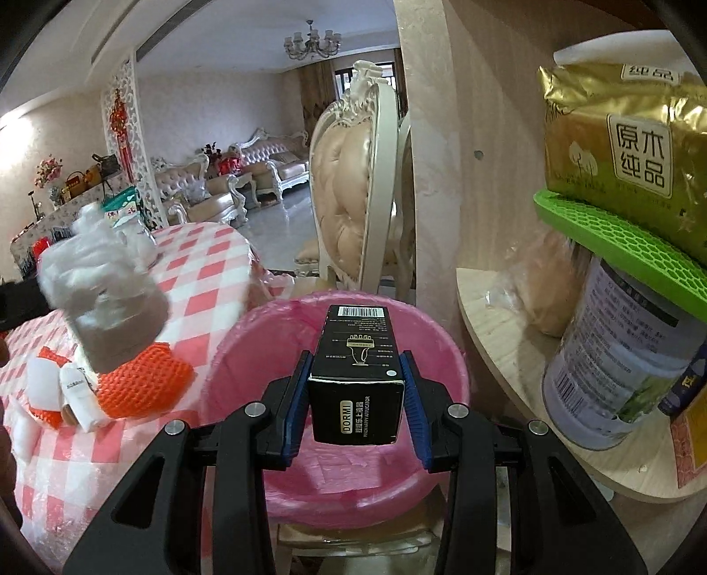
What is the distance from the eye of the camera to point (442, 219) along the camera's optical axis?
0.311 metres

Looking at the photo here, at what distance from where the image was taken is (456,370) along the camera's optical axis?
21.1cm

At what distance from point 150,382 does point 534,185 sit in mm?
429

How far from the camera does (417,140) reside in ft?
0.880

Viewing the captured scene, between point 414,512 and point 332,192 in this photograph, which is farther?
point 332,192

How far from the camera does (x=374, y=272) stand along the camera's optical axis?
1.604ft

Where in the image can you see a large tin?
(618, 363)

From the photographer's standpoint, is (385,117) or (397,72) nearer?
(385,117)

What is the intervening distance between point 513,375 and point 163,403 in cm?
31.5

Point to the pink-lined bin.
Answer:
[353, 475]

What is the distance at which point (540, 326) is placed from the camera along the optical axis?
0.201 metres

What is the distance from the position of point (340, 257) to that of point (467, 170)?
0.447 m

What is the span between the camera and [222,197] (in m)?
2.738

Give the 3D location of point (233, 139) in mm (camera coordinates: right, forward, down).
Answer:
(-2031, 3676, -2511)

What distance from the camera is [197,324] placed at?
1.059ft

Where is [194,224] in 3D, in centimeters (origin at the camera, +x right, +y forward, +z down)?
(-54.4, 77.9, -22.5)

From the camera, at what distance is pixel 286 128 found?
4775 millimetres

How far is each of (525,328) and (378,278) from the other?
315 mm

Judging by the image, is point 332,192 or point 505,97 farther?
point 332,192

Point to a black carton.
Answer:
(357,380)

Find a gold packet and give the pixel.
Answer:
(627, 141)

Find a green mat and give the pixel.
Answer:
(618, 247)
